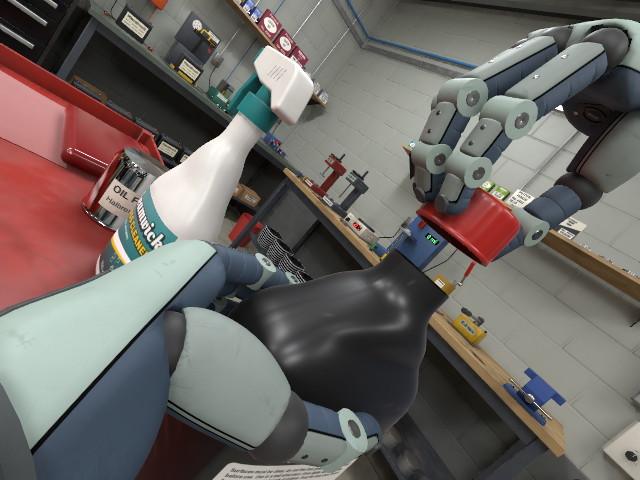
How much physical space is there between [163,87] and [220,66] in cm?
57.0

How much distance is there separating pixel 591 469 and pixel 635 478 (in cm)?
16.3

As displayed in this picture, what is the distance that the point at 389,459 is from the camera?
1450mm

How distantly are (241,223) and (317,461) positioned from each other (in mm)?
2970

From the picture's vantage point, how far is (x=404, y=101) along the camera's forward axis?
2.967 meters

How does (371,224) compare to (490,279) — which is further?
(371,224)

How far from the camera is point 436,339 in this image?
57.84 inches

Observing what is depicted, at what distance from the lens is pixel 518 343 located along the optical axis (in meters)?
1.835

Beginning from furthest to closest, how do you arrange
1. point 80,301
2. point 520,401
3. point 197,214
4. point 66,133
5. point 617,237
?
point 617,237, point 520,401, point 66,133, point 197,214, point 80,301

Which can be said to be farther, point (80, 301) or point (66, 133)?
point (66, 133)

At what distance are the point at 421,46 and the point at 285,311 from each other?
12.079 feet

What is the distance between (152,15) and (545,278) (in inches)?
137.34

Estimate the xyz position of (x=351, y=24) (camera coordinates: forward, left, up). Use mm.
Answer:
(3377, -342, 2342)

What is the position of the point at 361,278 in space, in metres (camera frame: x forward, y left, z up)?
(0.144, -0.019, -0.018)

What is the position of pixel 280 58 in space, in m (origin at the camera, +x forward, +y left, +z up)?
(0.261, 0.033, 0.152)

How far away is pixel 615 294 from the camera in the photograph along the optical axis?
5.461 ft

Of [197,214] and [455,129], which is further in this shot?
[197,214]

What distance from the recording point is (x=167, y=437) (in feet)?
0.410

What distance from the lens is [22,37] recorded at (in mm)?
1838

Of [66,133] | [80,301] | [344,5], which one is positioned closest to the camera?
[80,301]

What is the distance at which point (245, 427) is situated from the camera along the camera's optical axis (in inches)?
2.97

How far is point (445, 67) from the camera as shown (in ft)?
9.260

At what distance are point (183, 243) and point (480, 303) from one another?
224.0 centimetres
